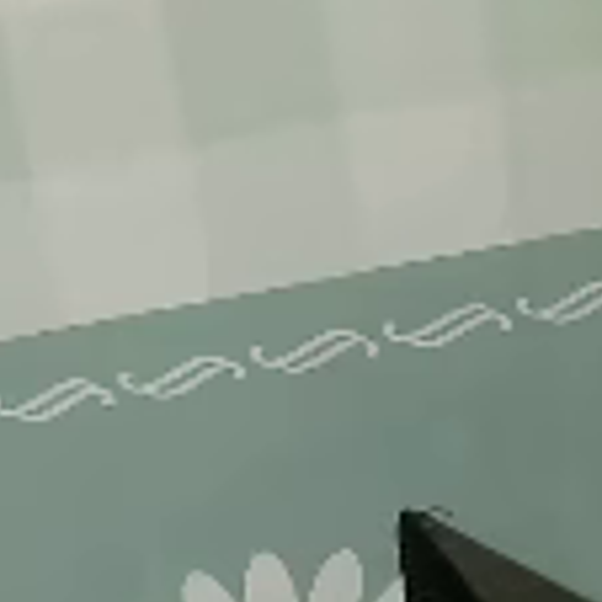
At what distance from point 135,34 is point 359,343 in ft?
0.318

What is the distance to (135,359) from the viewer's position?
1.081 feet

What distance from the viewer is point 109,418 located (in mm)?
332

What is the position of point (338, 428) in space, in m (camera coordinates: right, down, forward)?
(0.010, 0.034, 0.340)

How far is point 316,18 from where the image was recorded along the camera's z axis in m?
0.318

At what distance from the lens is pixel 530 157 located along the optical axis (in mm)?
332

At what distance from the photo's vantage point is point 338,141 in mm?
325

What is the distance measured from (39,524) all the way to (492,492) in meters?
0.122

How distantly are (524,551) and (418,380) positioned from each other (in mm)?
58

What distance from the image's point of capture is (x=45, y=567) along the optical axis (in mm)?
338

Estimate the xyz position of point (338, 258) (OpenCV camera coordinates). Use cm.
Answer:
(0.9, -1.1, 33.1)

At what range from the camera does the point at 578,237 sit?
1.108 ft

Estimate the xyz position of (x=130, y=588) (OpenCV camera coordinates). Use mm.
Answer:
(-46, 78, 342)

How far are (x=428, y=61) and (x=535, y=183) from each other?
0.137 feet

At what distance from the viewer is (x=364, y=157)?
32.7 centimetres

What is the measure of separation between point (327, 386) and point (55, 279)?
0.249 ft

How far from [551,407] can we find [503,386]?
1.5 centimetres

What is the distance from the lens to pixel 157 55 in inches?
12.39
